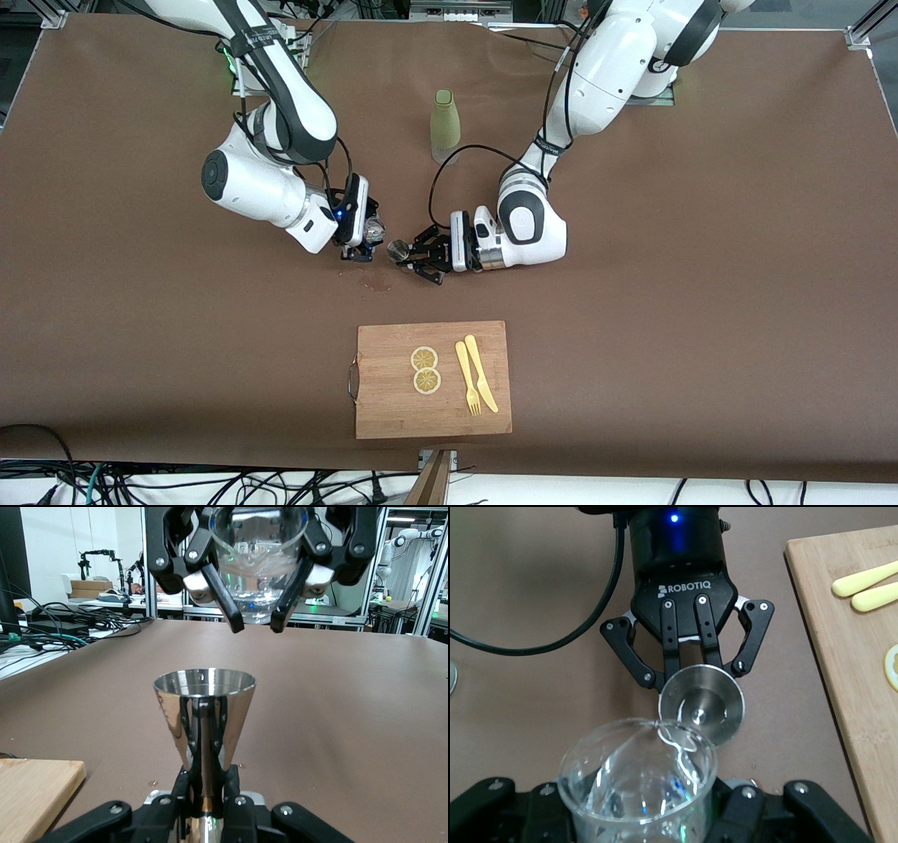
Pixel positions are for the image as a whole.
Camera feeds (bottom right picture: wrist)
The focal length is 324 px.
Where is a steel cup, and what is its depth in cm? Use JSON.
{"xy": [701, 705], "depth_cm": 17.9}
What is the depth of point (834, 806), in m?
0.10
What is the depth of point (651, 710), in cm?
33.7
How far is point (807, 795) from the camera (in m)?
0.10
